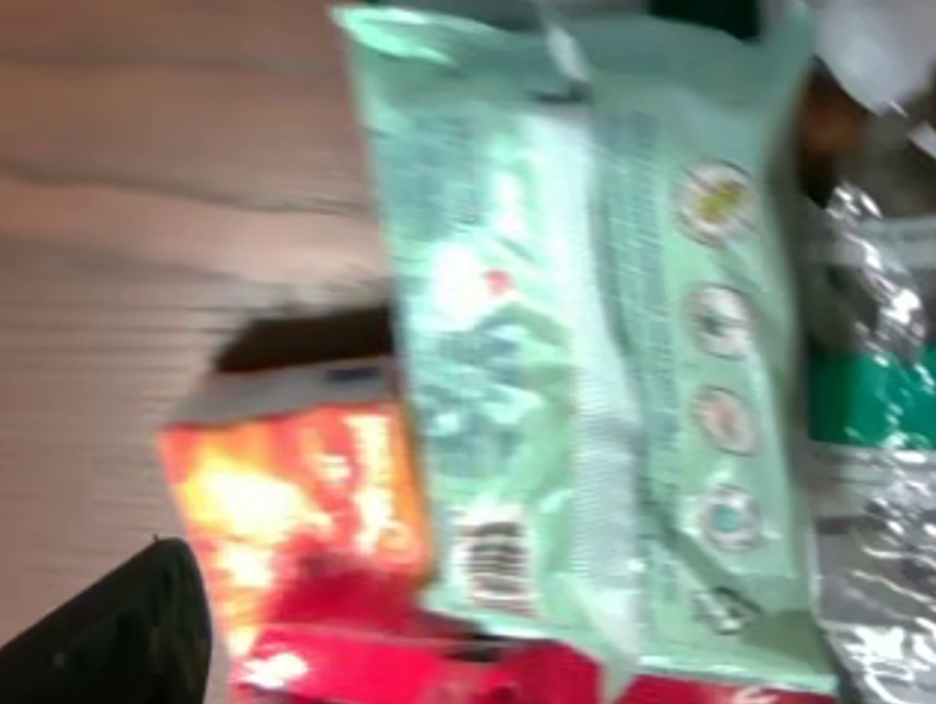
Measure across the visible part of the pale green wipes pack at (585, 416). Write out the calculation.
Physical size ≈ 11.6 cm
Opposite edges: (575, 25), (592, 651)
Size in pixels = √((592 - 575)² + (651 - 25)²) = 626 px
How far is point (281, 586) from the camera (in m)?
0.200
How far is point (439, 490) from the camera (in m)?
0.183
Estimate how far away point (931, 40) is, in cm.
16.5
